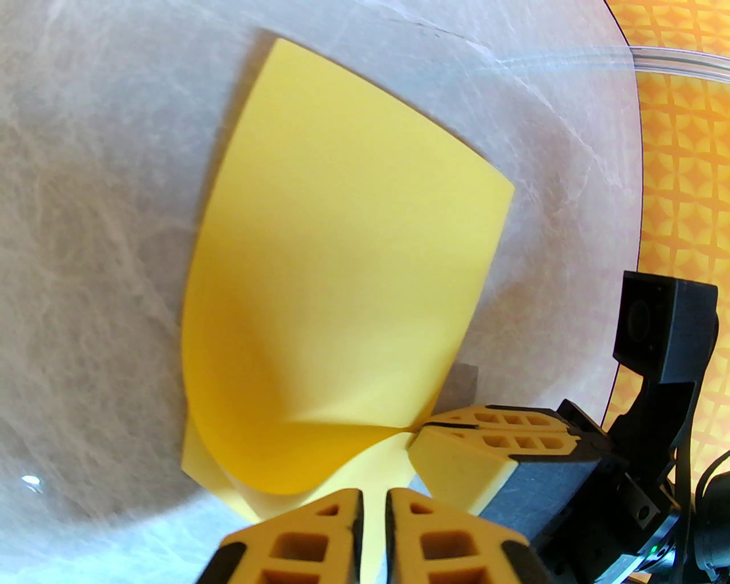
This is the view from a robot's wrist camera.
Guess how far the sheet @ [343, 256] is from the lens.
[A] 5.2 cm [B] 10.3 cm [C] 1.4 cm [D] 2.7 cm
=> [B] 10.3 cm
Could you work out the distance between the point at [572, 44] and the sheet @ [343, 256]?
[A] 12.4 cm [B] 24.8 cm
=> [B] 24.8 cm
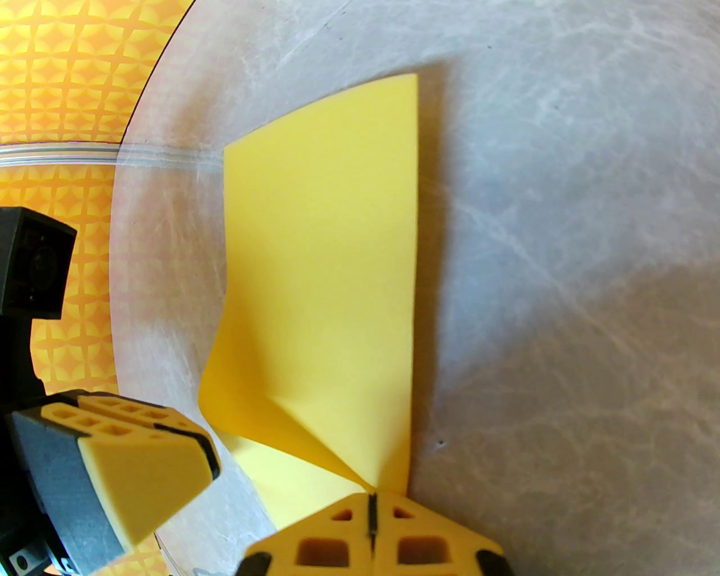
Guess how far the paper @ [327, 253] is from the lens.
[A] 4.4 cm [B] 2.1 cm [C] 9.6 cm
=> [C] 9.6 cm
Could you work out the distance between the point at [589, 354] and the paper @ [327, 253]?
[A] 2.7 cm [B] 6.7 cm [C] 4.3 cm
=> [B] 6.7 cm
